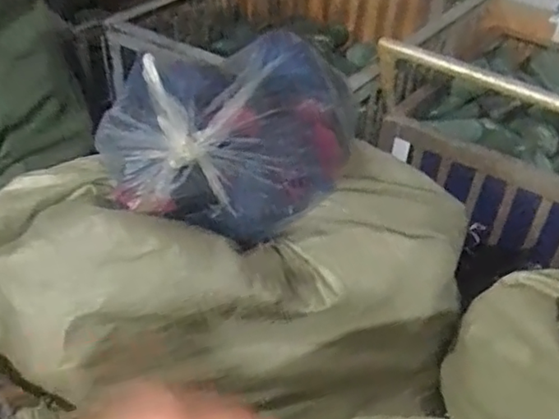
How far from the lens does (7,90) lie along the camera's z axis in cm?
118.9

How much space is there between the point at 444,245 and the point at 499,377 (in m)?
0.252

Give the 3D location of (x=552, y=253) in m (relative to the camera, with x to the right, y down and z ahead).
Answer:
(0.531, 0.086, 1.211)

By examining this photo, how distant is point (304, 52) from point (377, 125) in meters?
0.447

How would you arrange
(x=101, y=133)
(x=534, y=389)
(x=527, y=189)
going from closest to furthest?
(x=534, y=389)
(x=101, y=133)
(x=527, y=189)

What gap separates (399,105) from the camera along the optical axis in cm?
139.8

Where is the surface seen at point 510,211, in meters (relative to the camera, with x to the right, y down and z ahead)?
(0.454, 0.004, 1.221)

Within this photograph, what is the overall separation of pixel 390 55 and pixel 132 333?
690mm

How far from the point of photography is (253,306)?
814 mm

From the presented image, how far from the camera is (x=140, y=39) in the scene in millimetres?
1508

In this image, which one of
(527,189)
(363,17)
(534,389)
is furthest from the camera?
(363,17)

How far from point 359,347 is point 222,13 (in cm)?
117.4

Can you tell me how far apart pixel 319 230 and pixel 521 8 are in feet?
3.176

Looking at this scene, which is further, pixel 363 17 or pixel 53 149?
pixel 363 17

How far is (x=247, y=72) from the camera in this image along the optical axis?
902mm

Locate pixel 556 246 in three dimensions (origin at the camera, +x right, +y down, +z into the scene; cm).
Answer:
(53.2, 7.0, 119.2)

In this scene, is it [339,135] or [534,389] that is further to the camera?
[339,135]

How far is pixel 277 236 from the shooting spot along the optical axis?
91.4 centimetres

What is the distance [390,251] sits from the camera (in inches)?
39.45

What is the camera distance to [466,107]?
1379 mm

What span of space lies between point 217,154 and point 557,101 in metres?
0.554

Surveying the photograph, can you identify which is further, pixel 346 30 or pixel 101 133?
pixel 346 30

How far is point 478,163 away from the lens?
1.188m
